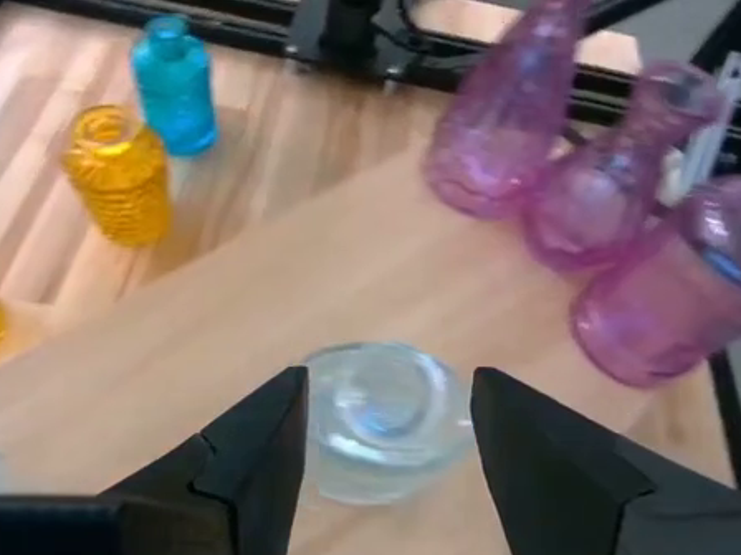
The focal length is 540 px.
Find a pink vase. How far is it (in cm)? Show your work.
Position in the image: (501, 123)
Opposite edges: (465, 79), (564, 120)
Size in the image = sqrt((564 - 465)**2 + (120 - 79)**2) = 107 px
Physical size ~ 5.6 cm
Distance = focal length * physical size / size in the image = 540 * 5.6 / 107 = 28.3 cm
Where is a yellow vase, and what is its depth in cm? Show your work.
Position in the image: (116, 164)
Opposite edges: (89, 108), (155, 240)
Size in the image = sqrt((155 - 89)**2 + (240 - 108)**2) = 148 px
Physical size ~ 10.9 cm
Distance = focal length * physical size / size in the image = 540 * 10.9 / 148 = 39.8 cm
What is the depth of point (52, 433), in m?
0.22
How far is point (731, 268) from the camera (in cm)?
20.4
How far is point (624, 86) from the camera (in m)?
0.61
